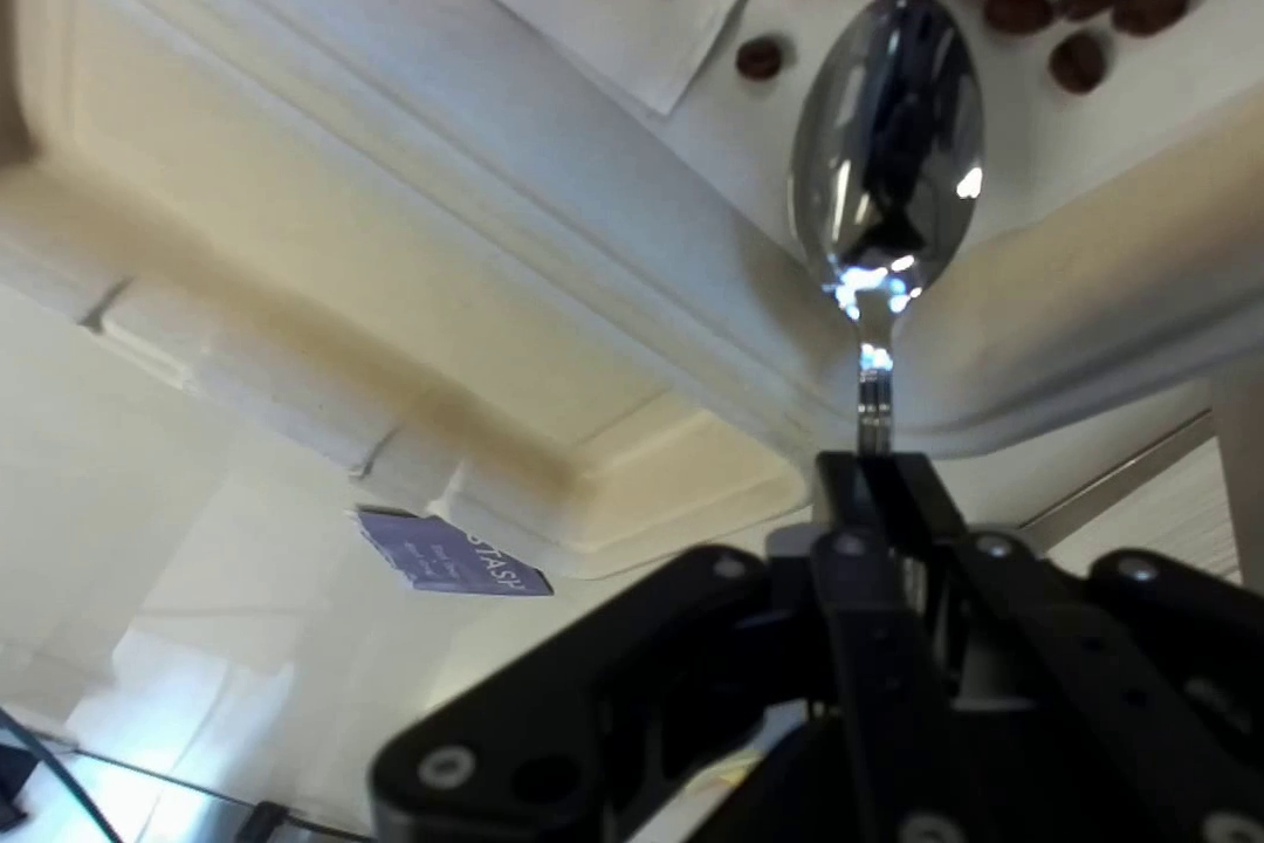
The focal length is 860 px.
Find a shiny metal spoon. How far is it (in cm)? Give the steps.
Pixel: (886, 162)
Opposite edges: (792, 227), (967, 227)
Size in pixels = 967 - 792 = 175 px
True size ~ 3.4 cm
Distance = focal length * true size / size in pixels = 860 * 3.4 / 175 = 16.7 cm
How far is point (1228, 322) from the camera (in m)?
0.160
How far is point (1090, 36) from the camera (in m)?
0.155
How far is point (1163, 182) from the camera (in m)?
0.170
